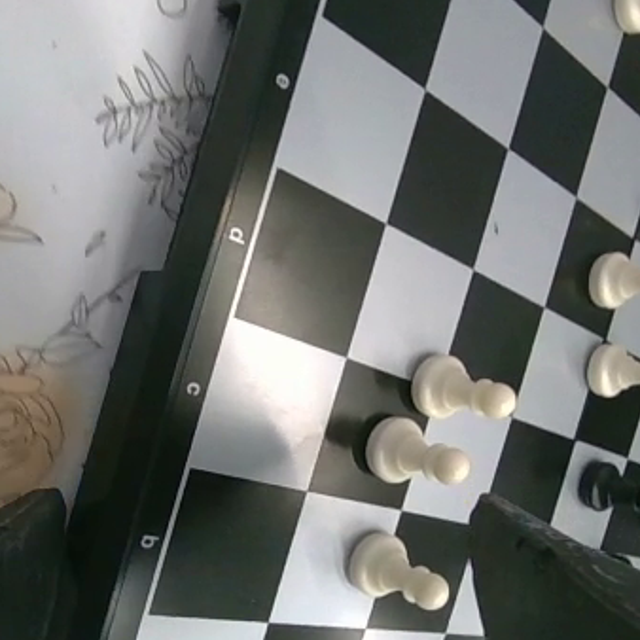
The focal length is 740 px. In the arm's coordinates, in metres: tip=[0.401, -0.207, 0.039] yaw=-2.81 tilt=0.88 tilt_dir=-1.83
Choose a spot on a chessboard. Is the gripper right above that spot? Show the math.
Chessboard: at (466, 135)
Going straight down, the gripper lands at: (232, 499)
Error right in the picture ≈ 0.062 m
Error up in the picture ≈ 0.081 m
Picture right, in the arm's axes = (cos(yaw), sin(yaw)) = (cos(-2.81), sin(-2.81)) = (-0.946, -0.326)
Picture up, in the arm's axes = (-sin(yaw), cos(yaw)) = (0.326, -0.946)
Move = error right × picture right + error up × picture up = 0.062 × (-0.946, -0.326) + 0.081 × (0.326, -0.946) = (-0.032, -0.097) m
Goal = tip + move = (0.401, -0.207) + (-0.032, -0.097) = (0.369, -0.304) m
Length of the move = √((-0.032)² + (-0.097)²) = 0.102 m
Lined up (within 0.02 m)? 0.102 ≥ 0.02, so no
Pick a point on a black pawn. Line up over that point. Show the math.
Black pawn: at (604, 489)
Going straight down, the gripper lands at: (232, 499)
Error right in the picture ≈ 0.136 m
Error up in the picture ≈ -0.016 m
Picture right, in the arm's axes = (cos(yaw), sin(yaw)) = (cos(-2.81), sin(-2.81)) = (-0.946, -0.326)
Picture up, in the arm's axes = (-sin(yaw), cos(yaw)) = (0.326, -0.946)
Move = error right × picture right + error up × picture up = 0.136 × (-0.946, -0.326) + (-0.016) × (0.326, -0.946) = (-0.134, -0.029) m
Goal = tip + move = (0.401, -0.207) + (-0.134, -0.029) = (0.267, -0.236) m
Length of the move = √((-0.134)² + (-0.029)²) = 0.137 m
Already lined up (within 0.02 m)? 0.137 ≥ 0.02, so no
